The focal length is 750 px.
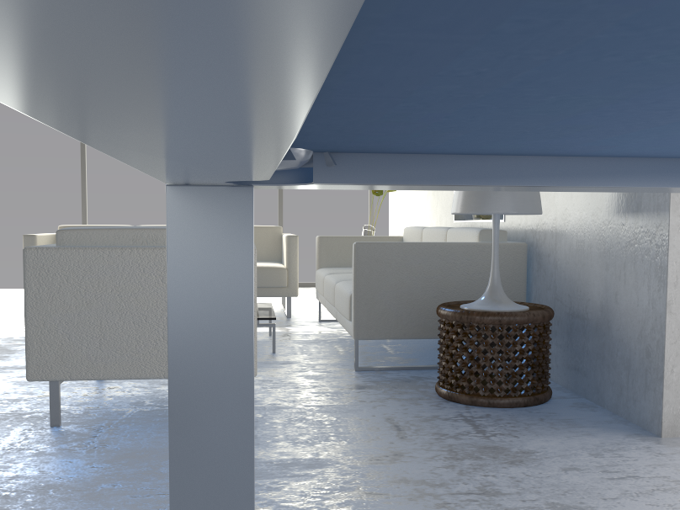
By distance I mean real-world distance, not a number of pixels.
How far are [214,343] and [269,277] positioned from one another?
440 centimetres

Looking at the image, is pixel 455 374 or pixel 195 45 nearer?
pixel 195 45

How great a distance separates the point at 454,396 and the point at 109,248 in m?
1.35

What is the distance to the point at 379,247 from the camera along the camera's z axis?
10.9 feet

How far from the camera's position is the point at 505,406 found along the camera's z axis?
2717mm

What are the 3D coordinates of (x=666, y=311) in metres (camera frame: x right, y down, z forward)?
(1.02, 0.18, 2.34)

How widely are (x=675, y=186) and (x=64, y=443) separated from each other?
194 centimetres

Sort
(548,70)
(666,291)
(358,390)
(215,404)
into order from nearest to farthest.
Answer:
(548,70) → (215,404) → (666,291) → (358,390)

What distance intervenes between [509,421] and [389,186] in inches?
72.4

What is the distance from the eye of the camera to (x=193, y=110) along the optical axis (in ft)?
1.00

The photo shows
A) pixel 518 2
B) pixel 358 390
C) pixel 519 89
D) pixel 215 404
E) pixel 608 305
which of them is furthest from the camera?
pixel 358 390

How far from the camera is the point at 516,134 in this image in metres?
0.68

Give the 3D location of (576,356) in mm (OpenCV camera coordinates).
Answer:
(943, 405, 2973)

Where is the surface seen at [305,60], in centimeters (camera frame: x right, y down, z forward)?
(-1, -5, 21)

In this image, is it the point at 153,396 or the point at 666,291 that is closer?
the point at 666,291

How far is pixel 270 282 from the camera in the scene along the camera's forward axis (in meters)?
5.27

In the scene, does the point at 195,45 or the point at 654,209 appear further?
the point at 654,209

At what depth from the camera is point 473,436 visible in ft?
7.74

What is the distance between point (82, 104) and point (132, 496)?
5.60ft

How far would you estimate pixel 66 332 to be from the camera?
95.1 inches

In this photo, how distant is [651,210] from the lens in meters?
2.43

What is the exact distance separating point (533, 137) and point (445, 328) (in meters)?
2.21

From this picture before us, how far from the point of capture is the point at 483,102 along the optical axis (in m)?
0.50
